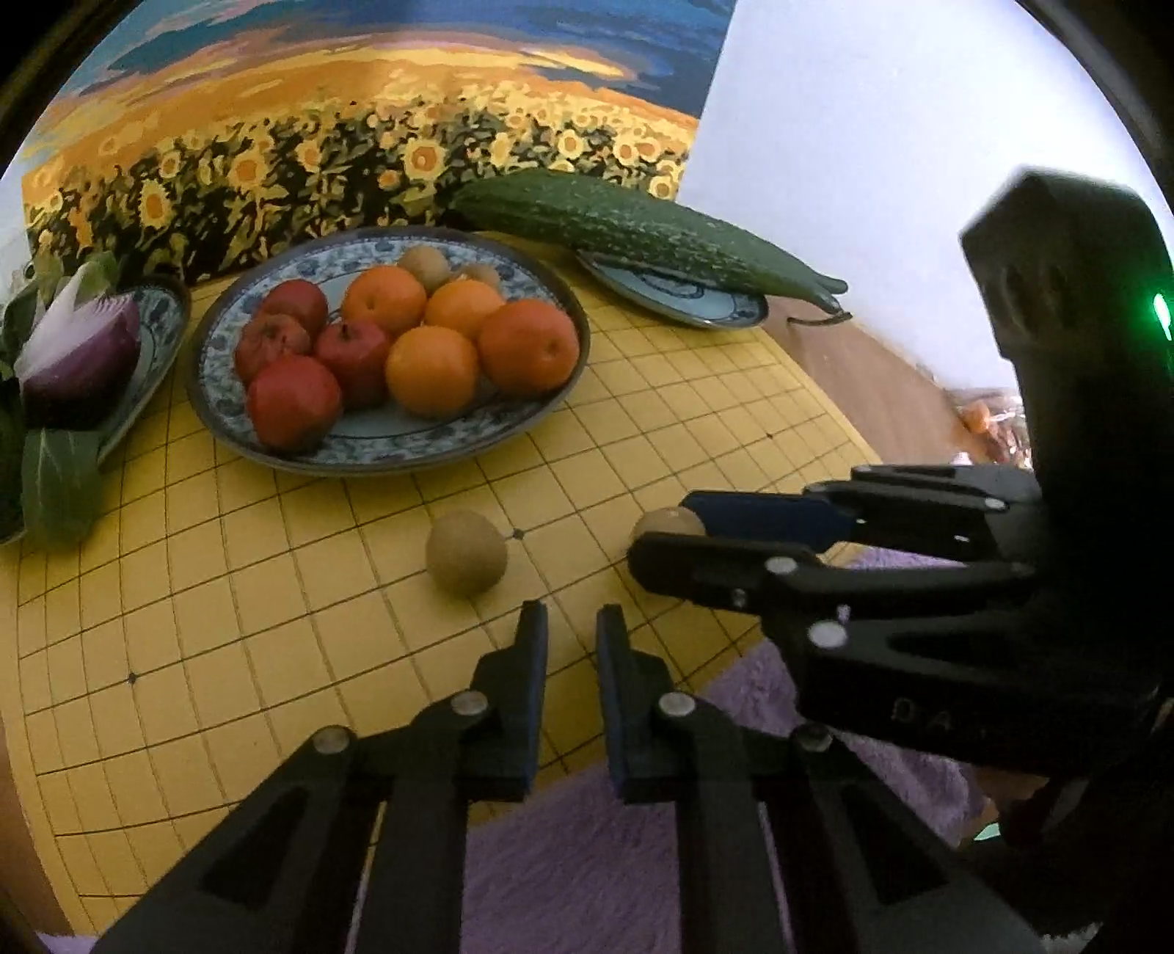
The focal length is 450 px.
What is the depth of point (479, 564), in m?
0.12
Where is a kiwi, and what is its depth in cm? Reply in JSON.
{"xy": [467, 555], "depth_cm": 11.9}
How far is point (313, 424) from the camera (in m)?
0.12
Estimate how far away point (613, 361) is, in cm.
21.1
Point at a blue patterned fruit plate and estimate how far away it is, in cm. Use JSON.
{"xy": [719, 306], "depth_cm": 27.2}
